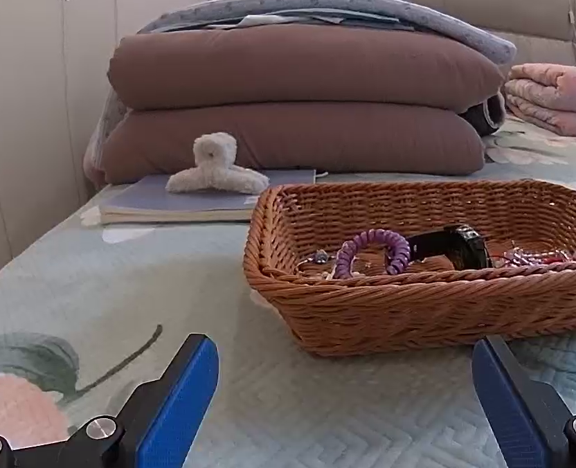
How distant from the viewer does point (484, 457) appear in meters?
0.16

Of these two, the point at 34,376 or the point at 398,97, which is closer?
the point at 34,376

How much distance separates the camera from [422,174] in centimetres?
63.5

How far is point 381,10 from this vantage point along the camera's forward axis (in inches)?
25.31

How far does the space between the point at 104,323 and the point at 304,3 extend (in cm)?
60.7

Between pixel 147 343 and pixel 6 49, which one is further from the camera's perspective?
pixel 6 49

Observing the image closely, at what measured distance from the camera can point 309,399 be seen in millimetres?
217

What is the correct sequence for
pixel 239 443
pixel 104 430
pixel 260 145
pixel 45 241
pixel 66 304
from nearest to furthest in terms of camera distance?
pixel 104 430 → pixel 239 443 → pixel 66 304 → pixel 45 241 → pixel 260 145

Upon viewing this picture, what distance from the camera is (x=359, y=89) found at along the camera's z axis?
0.61 m

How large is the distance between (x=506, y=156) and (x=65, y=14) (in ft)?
5.25

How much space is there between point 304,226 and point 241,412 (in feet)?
0.62

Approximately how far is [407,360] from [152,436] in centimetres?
19.4

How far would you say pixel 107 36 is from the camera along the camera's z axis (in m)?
1.70

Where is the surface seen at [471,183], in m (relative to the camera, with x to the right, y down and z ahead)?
(0.166, -0.047, 0.363)

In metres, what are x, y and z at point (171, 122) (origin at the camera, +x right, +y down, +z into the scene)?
(-0.180, -0.167, 0.619)

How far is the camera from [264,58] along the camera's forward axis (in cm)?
58.9

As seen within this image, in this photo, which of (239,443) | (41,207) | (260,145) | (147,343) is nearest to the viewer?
(239,443)

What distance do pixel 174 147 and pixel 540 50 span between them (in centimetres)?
166.5

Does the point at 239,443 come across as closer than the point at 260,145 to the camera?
Yes

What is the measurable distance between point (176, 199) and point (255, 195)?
3.89 inches

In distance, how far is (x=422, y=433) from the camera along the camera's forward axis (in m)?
0.19

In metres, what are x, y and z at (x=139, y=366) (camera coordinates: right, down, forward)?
(-0.094, 0.082, 0.247)

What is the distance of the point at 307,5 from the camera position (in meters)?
0.66
